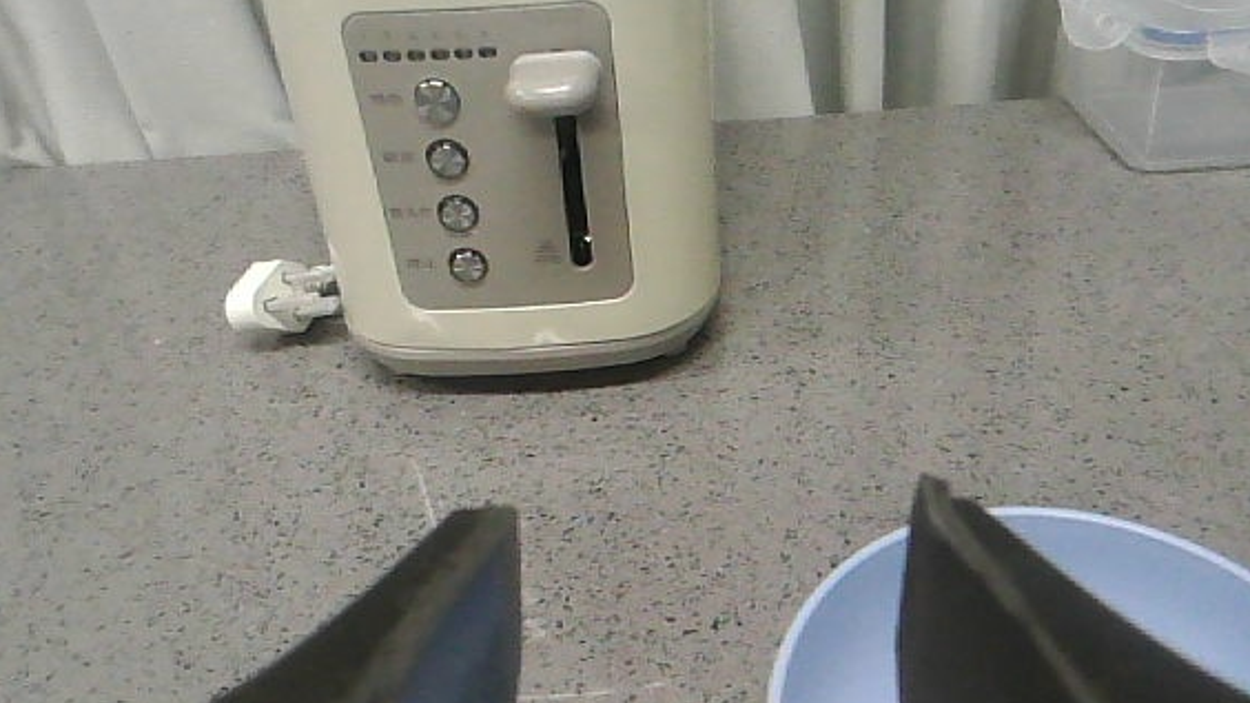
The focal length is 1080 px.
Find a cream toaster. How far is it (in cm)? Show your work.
Position in the image: (488, 1)
Edges: (293, 110), (709, 94)
Apparent size = √((709 − 293)² + (110 − 94)²) = 416 px
Real size ≈ 13.9 cm
Distance from the camera = focal length × real size ÷ apparent size = 1080 × 13.9 ÷ 416 = 36.1 cm
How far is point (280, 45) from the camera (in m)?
0.35
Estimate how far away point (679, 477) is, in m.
0.38
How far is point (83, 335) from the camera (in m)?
0.47
